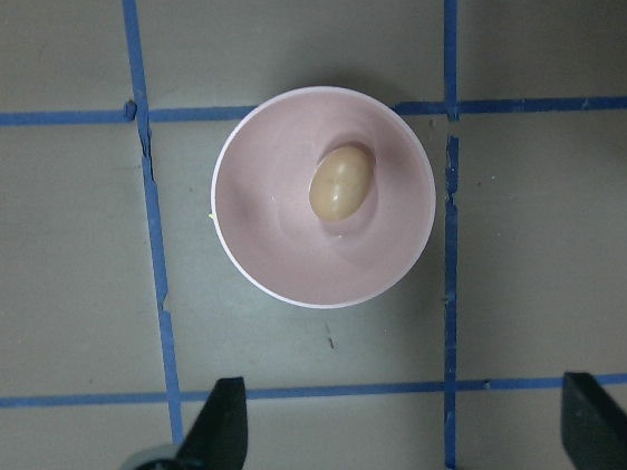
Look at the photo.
**Would a sleeve tailored to the pink bowl at column 306, row 260 be too loose on the tan oval egg at column 340, row 184?**
Yes.

**Would the gripper need to open less wide for the tan oval egg at column 340, row 184 than for the pink bowl at column 306, row 260?**
Yes.

